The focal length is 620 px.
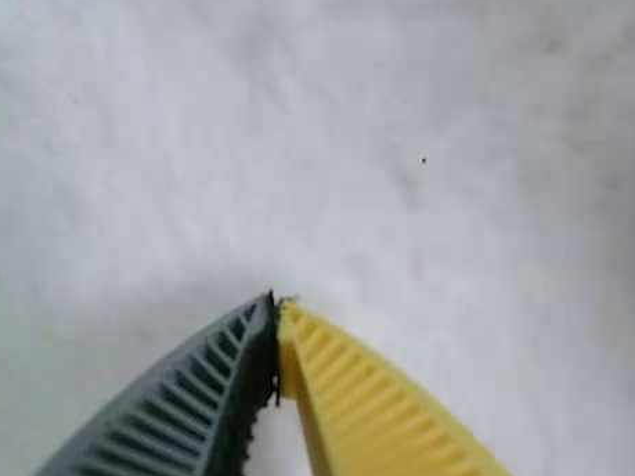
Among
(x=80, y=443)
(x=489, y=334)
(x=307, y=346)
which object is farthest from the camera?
(x=489, y=334)

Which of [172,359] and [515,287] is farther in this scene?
[515,287]

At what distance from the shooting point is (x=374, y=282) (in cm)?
14.2

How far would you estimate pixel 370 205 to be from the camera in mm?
143

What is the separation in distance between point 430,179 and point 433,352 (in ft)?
0.128

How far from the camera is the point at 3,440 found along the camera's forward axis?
0.147 metres

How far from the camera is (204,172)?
148 mm

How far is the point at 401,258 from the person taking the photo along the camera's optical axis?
0.465ft

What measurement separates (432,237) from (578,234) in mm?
32

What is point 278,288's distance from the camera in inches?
5.66

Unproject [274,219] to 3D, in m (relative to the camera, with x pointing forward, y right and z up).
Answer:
(0.145, -0.010, 0.004)

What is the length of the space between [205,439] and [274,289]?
0.056 metres

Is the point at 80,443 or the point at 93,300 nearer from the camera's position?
the point at 80,443

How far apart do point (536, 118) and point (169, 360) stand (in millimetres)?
95

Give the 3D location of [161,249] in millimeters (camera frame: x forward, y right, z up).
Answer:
(147, -37, -3)

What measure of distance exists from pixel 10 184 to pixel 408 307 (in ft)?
0.328

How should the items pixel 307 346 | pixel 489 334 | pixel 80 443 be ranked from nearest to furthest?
pixel 80 443 < pixel 307 346 < pixel 489 334

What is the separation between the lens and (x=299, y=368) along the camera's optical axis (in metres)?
0.110

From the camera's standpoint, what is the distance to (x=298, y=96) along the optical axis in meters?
0.147

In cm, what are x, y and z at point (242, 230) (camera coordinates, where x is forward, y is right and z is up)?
(14.6, -1.7, 0.2)

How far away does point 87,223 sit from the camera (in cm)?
14.9

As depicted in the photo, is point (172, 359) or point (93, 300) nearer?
point (172, 359)

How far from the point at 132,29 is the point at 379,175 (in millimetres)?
71
